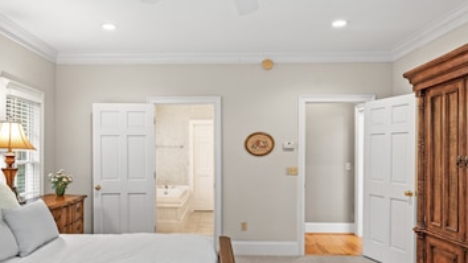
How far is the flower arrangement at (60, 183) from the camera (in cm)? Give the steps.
Opposite edges: (54, 172), (63, 196)
Actual size ~ 27.5 cm
Size in pixels = sqrt((63 - 54)**2 + (196 - 172)**2) = 26 px
Focal length ~ 390 px
Depth = focal length * actual size / size in pixels = 390 * 27.5 / 26 = 412.5 cm
